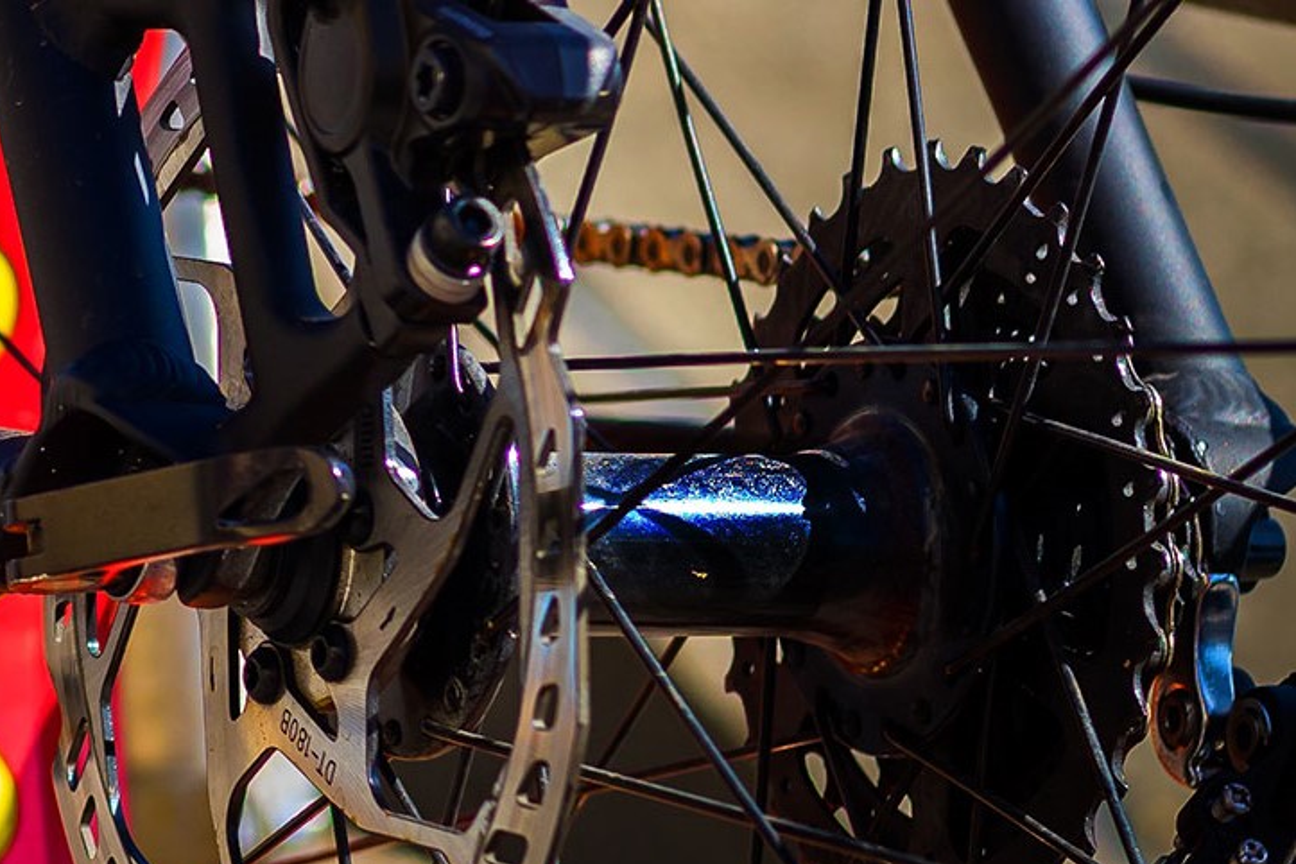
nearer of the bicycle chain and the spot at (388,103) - The spot at (388,103).
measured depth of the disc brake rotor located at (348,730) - 653 mm.
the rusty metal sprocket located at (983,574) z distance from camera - 712 mm.
